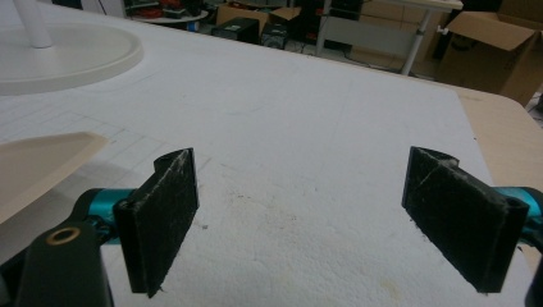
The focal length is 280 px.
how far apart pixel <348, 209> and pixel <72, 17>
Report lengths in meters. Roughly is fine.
Approximately 0.55 meters.
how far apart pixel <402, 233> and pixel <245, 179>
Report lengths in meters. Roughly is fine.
Approximately 0.10 meters.
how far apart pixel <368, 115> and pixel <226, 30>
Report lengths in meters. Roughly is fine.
Approximately 1.55 meters.
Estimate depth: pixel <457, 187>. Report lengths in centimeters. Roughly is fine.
Approximately 7 centimeters.
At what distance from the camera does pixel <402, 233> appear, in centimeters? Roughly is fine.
Approximately 16 centimeters.
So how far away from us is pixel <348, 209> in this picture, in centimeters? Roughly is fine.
Approximately 17 centimeters.
